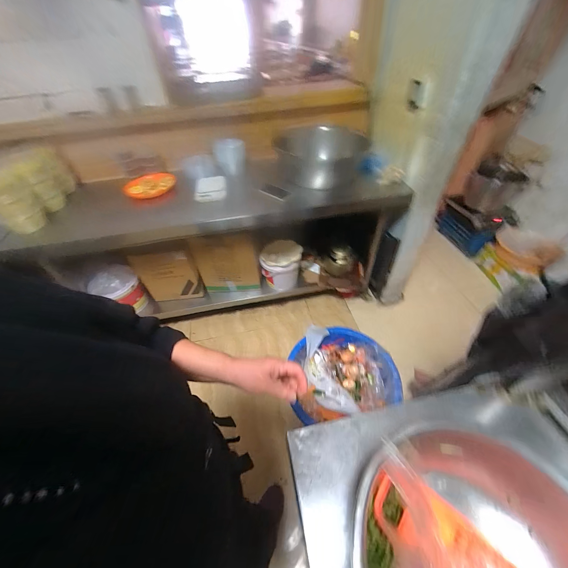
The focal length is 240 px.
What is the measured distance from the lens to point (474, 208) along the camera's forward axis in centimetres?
195.0

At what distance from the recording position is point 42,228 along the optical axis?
3.578 feet

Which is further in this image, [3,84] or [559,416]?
[3,84]

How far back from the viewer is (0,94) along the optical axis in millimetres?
1098

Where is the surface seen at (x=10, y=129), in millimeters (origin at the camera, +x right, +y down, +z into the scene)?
(-1261, -712, 1127)

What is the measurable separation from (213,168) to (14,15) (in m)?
0.93

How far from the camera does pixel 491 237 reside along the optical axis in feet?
6.11

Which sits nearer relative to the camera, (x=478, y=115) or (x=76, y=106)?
(x=76, y=106)

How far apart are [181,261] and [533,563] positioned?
146.7 centimetres

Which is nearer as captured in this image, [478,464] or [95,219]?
[478,464]

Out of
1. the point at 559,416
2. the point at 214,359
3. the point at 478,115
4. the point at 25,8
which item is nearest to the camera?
the point at 214,359

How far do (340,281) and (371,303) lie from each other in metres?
0.32

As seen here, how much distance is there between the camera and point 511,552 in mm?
358

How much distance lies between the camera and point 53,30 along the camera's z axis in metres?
1.06

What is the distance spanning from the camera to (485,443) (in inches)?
15.99

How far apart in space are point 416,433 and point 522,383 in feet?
0.94

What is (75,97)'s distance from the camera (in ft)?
3.84

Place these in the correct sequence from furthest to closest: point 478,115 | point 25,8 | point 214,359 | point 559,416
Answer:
point 478,115 > point 25,8 > point 559,416 > point 214,359

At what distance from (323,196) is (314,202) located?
80mm

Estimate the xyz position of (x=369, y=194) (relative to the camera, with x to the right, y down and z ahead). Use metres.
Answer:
(0.452, -0.478, 1.297)

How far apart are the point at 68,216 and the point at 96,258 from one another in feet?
0.79

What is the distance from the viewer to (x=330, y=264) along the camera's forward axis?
1637mm

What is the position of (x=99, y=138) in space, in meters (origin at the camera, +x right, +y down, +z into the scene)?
(-0.955, -0.752, 1.262)
